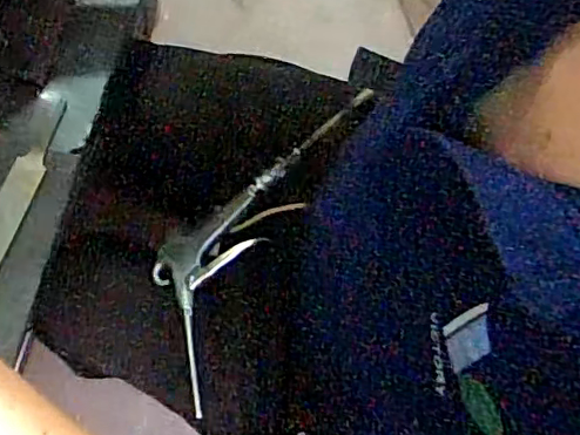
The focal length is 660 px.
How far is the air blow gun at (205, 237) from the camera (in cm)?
60.8
